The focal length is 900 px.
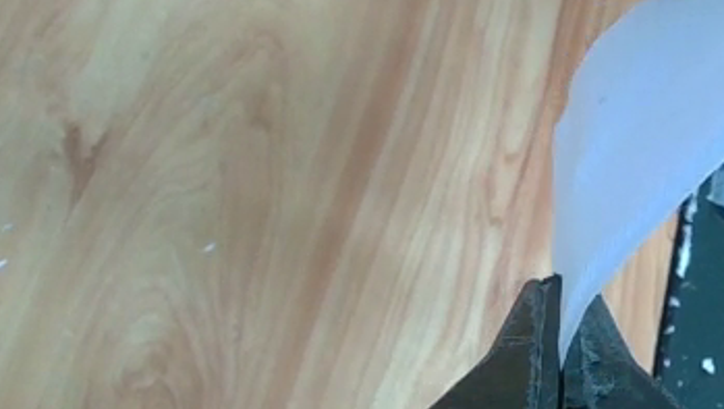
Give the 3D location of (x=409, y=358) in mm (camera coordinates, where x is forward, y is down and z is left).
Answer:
(295, 50, -16)

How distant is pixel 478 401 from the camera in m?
0.09

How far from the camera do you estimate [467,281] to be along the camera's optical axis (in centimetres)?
30.6

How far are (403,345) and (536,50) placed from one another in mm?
123

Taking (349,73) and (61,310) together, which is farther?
(349,73)

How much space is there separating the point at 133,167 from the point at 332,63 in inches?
2.83

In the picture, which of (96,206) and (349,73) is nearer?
(96,206)

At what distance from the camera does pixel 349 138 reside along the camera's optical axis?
307 millimetres

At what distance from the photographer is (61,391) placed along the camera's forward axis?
0.27 m

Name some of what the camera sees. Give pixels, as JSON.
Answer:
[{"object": "filter", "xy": [700, 86]}]

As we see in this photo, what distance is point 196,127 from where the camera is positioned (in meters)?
0.29

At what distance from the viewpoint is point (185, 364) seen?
0.909 feet

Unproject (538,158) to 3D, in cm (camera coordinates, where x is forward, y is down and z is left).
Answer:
(32.5, -1.7, -6.5)

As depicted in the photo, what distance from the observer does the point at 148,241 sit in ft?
0.93

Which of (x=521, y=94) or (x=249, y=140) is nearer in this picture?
(x=249, y=140)

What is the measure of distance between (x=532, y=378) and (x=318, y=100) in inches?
8.53

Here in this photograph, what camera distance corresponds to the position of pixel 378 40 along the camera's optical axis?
318 mm

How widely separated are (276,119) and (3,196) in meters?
0.08
